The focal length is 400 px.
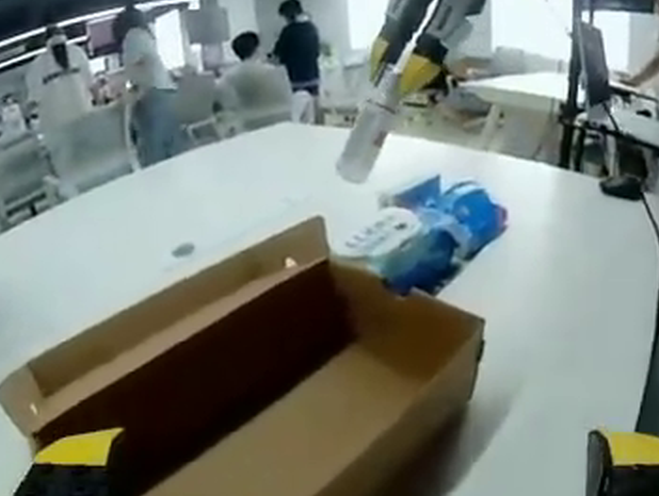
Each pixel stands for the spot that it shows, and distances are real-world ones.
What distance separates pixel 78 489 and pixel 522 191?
2.473 feet

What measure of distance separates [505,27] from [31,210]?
17.440 feet

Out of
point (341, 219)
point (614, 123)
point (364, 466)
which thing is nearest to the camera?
point (364, 466)

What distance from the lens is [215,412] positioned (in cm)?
29.2

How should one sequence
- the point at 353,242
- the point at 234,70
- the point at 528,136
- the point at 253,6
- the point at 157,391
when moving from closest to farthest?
the point at 157,391 → the point at 353,242 → the point at 528,136 → the point at 234,70 → the point at 253,6

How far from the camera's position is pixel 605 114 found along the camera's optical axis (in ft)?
2.599

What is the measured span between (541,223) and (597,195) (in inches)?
8.72

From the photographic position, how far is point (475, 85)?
7.052ft

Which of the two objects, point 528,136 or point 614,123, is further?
point 528,136

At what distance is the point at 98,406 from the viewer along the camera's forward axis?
221 mm

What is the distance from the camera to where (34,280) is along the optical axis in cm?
54.6

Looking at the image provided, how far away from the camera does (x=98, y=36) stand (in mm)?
2565

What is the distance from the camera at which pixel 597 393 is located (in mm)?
278

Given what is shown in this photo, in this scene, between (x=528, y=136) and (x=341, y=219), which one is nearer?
(x=341, y=219)

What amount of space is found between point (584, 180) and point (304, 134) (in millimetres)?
777

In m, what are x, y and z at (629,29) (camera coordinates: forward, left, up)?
(3.040, -3.326, 2.549)

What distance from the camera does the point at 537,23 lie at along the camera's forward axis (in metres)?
3.759

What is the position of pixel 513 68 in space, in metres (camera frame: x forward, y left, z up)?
(4.093, -2.165, 2.183)

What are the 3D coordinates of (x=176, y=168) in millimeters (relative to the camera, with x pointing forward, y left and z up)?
(987, 406, 210)

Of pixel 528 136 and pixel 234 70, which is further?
pixel 234 70

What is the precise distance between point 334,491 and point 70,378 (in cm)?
30.6

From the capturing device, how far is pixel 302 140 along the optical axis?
1.087 m

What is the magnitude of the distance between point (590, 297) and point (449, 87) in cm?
458.3
